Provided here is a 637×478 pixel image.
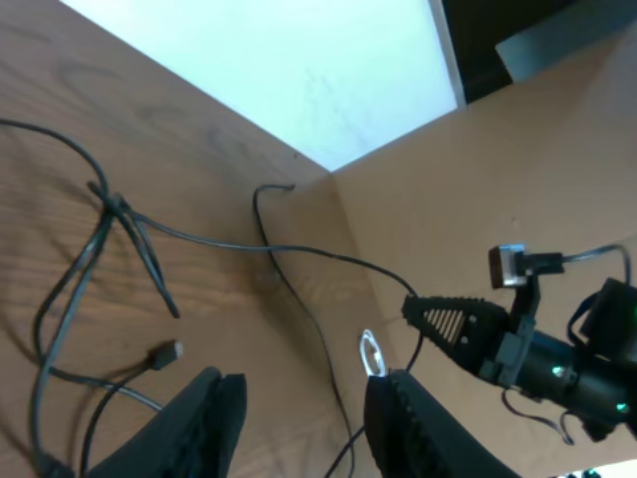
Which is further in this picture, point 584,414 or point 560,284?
point 560,284

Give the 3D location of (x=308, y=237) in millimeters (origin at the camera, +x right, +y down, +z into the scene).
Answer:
(-20, -4, 828)

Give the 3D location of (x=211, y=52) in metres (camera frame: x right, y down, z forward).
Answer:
(-0.152, -0.265, 0.606)

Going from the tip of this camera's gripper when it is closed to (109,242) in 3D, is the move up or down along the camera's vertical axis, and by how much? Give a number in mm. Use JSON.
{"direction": "up", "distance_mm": 31}

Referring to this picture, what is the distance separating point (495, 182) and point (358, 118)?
0.346 meters

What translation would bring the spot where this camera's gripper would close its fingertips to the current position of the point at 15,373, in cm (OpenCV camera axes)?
(-19.0, 5.2, 17.2)

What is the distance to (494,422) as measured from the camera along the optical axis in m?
0.944

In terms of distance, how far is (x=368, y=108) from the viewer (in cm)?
92.4

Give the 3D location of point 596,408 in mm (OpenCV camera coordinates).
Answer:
(236, 144, 368)

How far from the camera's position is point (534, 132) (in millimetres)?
971

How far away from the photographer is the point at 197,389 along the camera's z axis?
0.258 feet

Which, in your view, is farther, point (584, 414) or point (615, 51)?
point (615, 51)

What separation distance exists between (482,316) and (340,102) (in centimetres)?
59.5

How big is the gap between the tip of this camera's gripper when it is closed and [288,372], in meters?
0.493

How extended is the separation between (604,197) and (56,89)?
3.235 ft

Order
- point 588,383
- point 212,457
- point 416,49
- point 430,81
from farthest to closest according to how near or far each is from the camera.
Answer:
point 430,81 > point 416,49 > point 588,383 > point 212,457

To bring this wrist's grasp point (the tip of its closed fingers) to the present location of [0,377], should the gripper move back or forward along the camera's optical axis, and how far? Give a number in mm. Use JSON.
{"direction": "forward", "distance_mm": 164}

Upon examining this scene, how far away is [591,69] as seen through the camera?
3.077 ft

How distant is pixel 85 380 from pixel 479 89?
0.994 meters

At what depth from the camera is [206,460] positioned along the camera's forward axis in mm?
74

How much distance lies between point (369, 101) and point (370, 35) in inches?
7.95

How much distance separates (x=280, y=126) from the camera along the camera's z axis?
2.830ft

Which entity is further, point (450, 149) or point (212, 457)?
point (450, 149)

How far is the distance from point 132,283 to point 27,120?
0.163 m

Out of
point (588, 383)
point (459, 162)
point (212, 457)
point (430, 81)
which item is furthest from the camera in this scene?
point (459, 162)

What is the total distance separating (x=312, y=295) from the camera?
0.736m

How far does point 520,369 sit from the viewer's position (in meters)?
0.377
